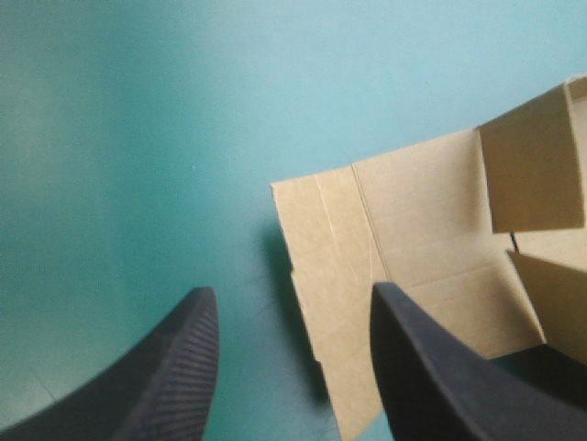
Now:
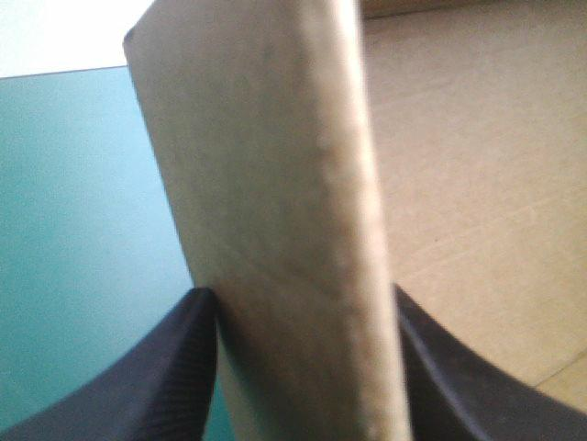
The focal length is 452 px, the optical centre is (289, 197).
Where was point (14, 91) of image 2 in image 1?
out of view
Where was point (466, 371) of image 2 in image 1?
on the gripper
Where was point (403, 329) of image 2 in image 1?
on the gripper
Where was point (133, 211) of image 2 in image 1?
[433, 27]
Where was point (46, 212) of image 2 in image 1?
[365, 18]
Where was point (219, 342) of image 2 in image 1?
on the gripper
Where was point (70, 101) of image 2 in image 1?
out of view
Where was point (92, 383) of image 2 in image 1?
on the gripper
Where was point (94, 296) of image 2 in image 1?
[406, 90]
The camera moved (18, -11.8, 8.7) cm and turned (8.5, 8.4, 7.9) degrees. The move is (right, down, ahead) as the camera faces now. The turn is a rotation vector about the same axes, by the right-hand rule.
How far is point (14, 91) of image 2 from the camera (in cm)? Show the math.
Match in image 1: out of view, so can't triangulate
Depth by eye ≈ 40.1 cm
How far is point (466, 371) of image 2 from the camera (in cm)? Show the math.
Match in image 1: it moves with the camera, so can't triangulate
Depth by eye ≈ 7.6 cm
